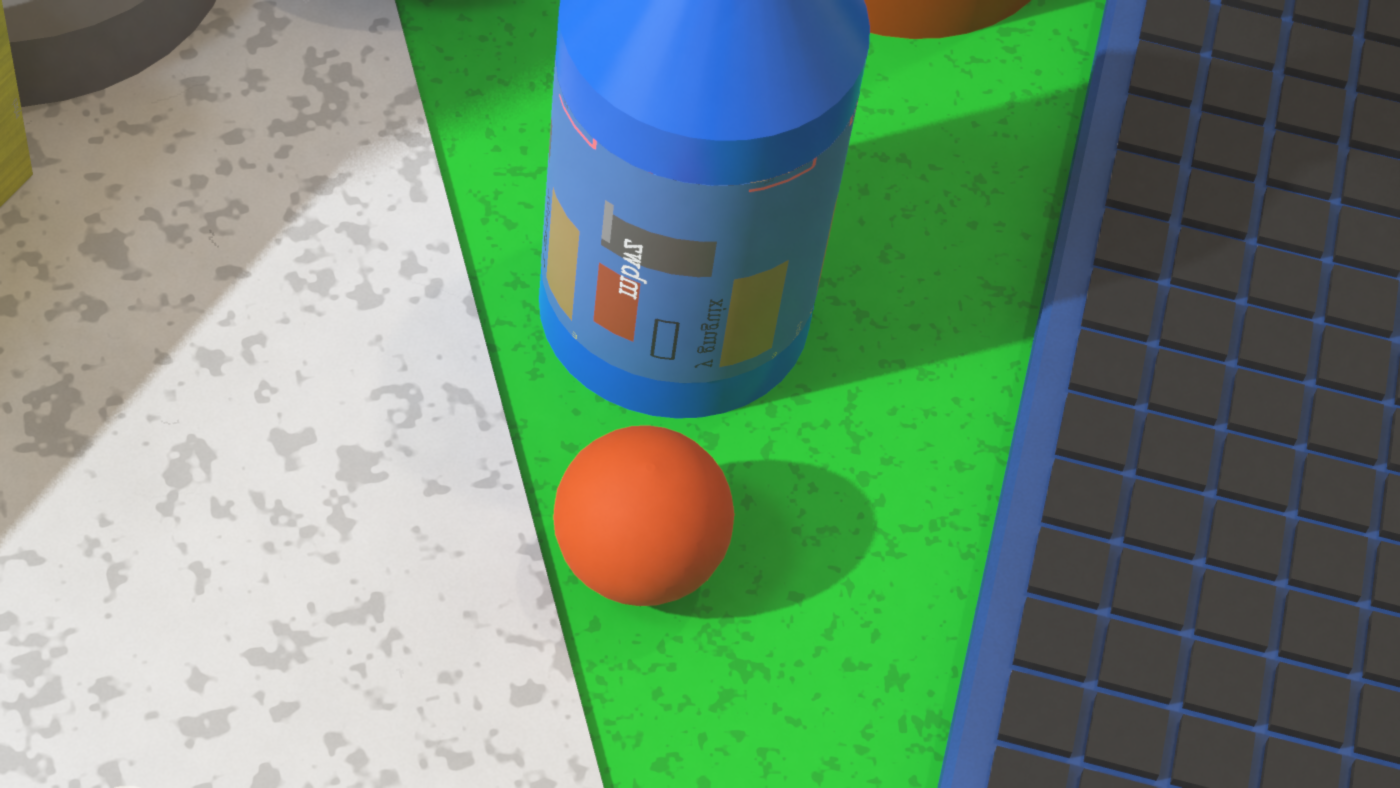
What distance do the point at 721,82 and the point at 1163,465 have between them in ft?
0.489

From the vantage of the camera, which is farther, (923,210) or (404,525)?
(923,210)

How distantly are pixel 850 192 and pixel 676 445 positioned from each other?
4.67 inches

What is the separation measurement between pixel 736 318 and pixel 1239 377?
12.3 centimetres

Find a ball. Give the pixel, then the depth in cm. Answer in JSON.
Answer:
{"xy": [643, 515], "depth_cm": 58.3}

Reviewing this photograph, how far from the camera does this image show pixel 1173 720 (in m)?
0.593

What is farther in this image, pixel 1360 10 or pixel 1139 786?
pixel 1360 10

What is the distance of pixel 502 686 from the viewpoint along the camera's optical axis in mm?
596

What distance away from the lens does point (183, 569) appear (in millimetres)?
605

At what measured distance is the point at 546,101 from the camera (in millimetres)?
693

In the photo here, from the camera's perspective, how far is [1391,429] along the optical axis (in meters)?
0.641

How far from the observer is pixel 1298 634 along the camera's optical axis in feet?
1.984

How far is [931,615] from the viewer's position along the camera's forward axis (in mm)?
619

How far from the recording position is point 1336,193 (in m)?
0.681

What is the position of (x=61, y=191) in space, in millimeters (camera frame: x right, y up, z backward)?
(-154, 49, -660)

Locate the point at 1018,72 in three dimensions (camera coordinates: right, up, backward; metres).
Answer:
(0.083, 0.084, -0.713)

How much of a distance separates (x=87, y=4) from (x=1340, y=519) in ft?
1.056

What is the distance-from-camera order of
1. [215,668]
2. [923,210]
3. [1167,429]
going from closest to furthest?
[215,668] → [1167,429] → [923,210]
